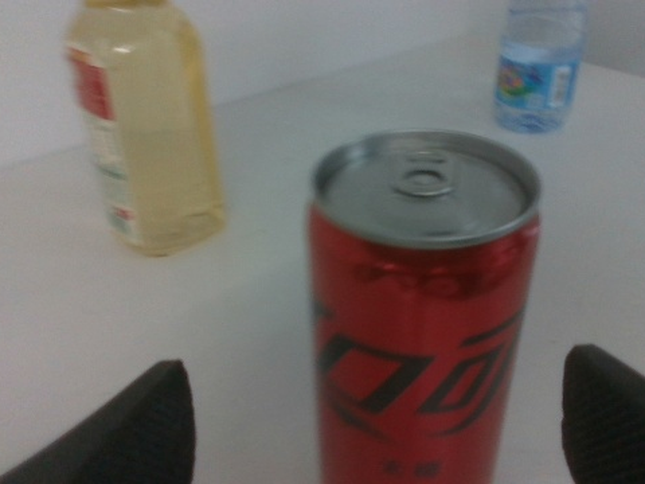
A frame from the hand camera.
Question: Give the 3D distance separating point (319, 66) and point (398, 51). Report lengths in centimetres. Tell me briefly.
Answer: Estimated: 11.7 cm.

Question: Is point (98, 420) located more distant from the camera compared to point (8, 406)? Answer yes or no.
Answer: No.

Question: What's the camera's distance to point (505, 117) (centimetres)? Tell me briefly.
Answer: 51.1 cm, roughly.

